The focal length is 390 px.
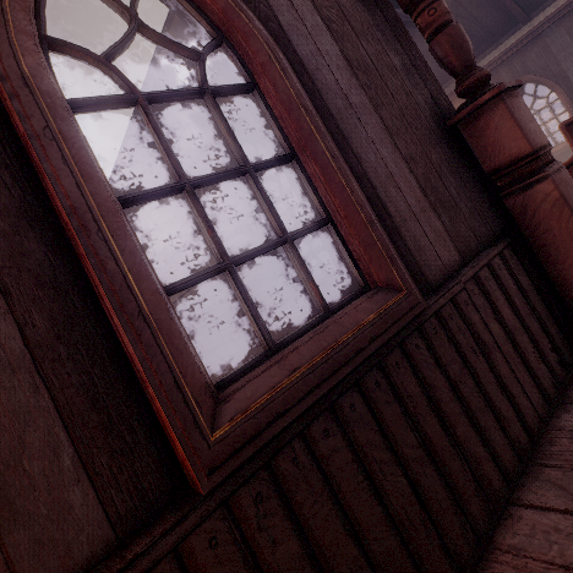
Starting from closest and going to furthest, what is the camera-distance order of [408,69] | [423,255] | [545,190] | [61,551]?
1. [61,551]
2. [423,255]
3. [545,190]
4. [408,69]

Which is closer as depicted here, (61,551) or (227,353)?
(61,551)

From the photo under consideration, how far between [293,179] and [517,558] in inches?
66.4

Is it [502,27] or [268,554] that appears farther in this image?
[502,27]

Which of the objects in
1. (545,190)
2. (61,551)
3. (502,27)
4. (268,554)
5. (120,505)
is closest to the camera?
(61,551)

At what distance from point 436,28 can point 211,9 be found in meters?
1.51

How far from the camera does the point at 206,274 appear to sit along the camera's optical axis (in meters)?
1.32

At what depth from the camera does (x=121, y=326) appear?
3.44 ft

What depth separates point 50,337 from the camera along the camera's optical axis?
1.02 m

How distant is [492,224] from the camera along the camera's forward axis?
2.50 m

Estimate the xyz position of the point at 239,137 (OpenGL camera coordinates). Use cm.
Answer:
(-53, 166, -422)

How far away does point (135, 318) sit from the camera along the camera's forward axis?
107 centimetres

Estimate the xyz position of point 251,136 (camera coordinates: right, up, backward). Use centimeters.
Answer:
(-38, 160, -404)

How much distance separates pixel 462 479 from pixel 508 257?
1.36m

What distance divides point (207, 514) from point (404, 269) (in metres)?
1.21

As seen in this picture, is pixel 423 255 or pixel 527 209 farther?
pixel 527 209

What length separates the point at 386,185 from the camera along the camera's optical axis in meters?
2.02

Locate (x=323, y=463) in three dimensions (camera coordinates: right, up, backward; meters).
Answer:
(0.12, -0.56, -1.32)

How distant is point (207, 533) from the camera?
1072mm

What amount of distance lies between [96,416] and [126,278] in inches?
14.6

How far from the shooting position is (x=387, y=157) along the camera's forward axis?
211 cm

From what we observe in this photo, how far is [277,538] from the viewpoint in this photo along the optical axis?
1.17 m

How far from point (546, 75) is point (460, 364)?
38.1 feet
